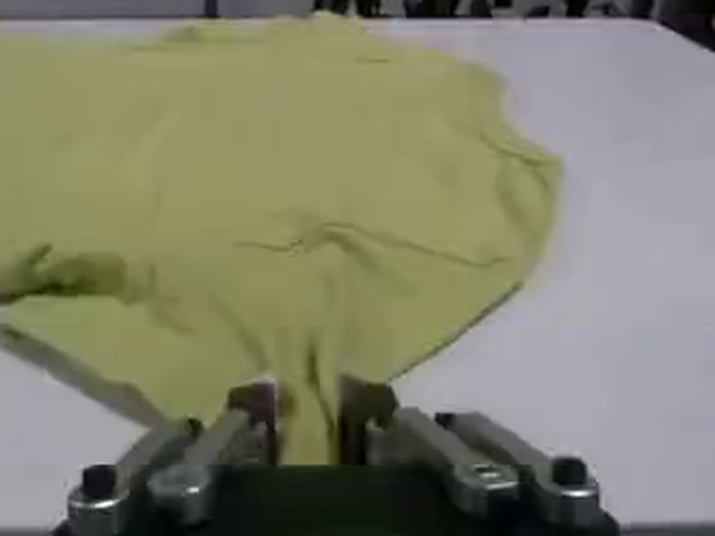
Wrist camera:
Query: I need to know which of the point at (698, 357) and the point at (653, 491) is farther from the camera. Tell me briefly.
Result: My answer is the point at (698, 357).
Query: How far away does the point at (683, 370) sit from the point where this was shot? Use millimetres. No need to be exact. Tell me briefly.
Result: Depth: 239 mm.
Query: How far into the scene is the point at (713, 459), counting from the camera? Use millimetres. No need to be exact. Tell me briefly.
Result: Around 208 mm.
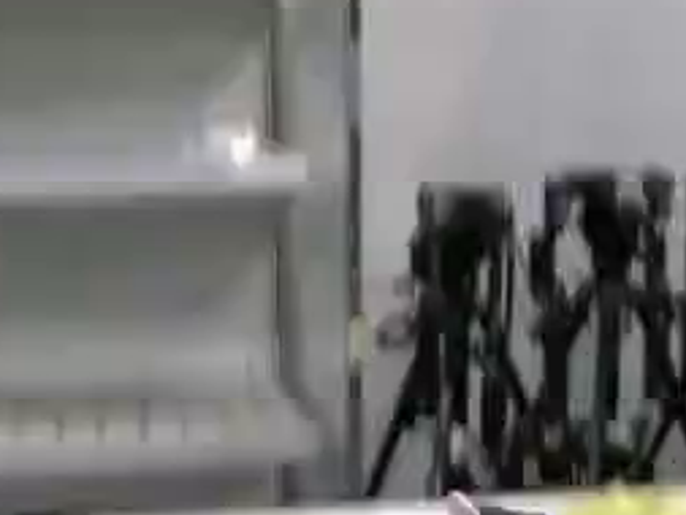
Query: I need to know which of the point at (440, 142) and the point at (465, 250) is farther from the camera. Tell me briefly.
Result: My answer is the point at (440, 142).
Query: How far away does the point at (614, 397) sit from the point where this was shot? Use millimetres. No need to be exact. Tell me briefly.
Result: Depth: 1505 mm.
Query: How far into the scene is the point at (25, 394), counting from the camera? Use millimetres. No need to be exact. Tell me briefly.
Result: Around 1385 mm.
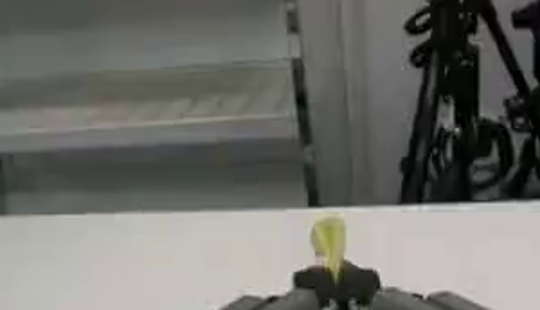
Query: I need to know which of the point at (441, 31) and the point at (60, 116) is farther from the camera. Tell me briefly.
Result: My answer is the point at (60, 116).
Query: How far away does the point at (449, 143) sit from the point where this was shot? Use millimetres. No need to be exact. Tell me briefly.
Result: Depth: 1001 mm.
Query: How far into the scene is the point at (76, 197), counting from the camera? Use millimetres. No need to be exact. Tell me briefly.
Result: Around 1537 mm.
